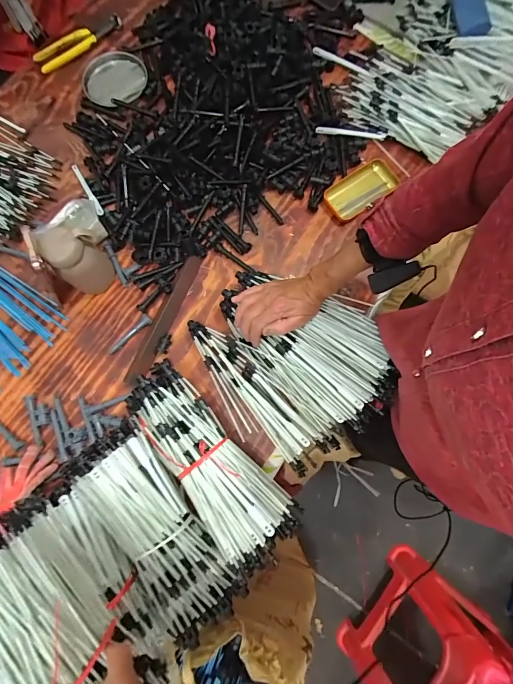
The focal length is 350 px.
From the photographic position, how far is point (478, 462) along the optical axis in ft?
0.80

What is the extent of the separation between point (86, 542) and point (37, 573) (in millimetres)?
169

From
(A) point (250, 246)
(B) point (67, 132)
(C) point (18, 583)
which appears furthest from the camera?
(B) point (67, 132)

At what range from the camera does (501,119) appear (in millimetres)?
308

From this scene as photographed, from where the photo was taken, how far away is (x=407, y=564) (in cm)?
127.7

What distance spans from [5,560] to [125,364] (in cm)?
35.5

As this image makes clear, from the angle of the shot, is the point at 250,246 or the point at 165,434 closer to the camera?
the point at 165,434

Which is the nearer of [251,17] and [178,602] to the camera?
[178,602]

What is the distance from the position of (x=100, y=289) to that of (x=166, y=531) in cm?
45.0

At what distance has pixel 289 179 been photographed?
2.359ft

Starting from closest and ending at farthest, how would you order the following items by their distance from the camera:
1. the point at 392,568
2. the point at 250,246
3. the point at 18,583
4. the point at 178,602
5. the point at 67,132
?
1. the point at 18,583
2. the point at 178,602
3. the point at 250,246
4. the point at 67,132
5. the point at 392,568

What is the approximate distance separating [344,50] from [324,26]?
0.07m

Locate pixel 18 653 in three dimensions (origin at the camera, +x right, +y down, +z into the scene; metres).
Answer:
(-0.223, 0.292, 0.331)

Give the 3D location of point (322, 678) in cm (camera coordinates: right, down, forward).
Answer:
(22.3, 113.6, 119.2)

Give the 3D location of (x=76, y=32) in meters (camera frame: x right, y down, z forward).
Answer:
(-0.424, -0.726, 0.830)

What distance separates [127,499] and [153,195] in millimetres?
547

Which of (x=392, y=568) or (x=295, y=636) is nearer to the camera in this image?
(x=295, y=636)

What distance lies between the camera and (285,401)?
0.60 m

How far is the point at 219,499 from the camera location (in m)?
0.52

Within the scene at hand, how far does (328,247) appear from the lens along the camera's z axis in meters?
0.70

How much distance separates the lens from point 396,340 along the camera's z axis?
1.785 ft

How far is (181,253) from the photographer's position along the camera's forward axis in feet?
2.24

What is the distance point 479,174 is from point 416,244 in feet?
0.43
